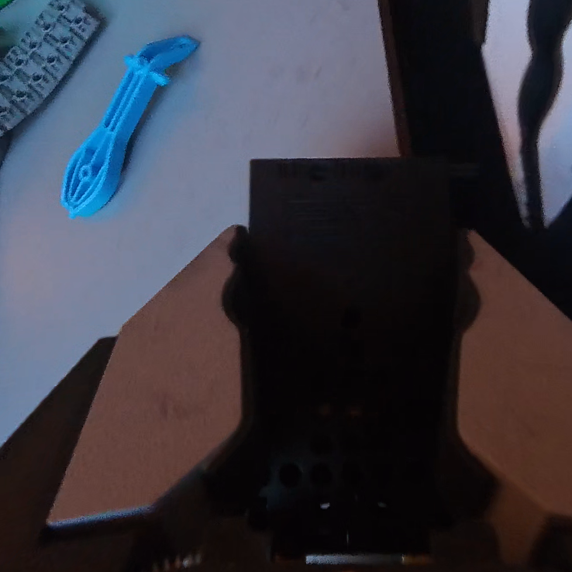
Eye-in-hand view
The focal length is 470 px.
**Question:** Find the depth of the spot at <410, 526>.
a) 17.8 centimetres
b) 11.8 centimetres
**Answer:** b) 11.8 centimetres

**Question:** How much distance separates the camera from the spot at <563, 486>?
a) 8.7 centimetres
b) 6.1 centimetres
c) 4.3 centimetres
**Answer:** b) 6.1 centimetres

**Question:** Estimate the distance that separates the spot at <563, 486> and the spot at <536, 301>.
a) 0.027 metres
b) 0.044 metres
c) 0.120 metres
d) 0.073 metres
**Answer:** b) 0.044 metres

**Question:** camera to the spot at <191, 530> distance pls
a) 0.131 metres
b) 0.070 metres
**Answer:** b) 0.070 metres

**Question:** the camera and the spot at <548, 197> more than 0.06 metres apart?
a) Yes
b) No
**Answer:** a) Yes

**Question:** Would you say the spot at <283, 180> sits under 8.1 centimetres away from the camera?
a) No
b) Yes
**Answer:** a) No

